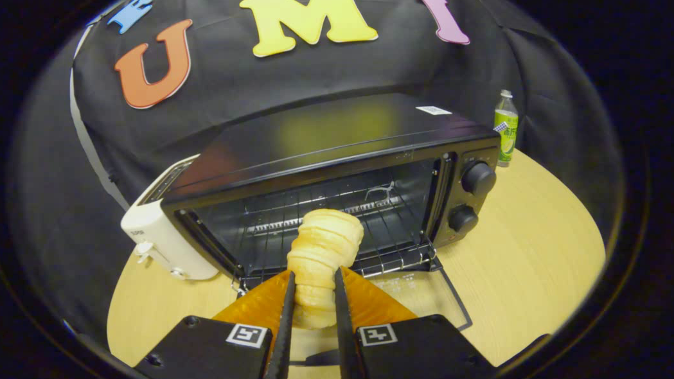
What's the z-distance of the white slot toaster at (163, 239) from the camera?
=> 17.3 cm
Looking at this photo, is the point at (263, 73) or the pale golden ridged pastry at (322, 253) farther from where the picture was taken?
=> the point at (263, 73)
Which is farther out, the point at (300, 271) or the point at (380, 297)?
=> the point at (300, 271)
Find the depth of the point at (411, 58).
=> 45.7 cm
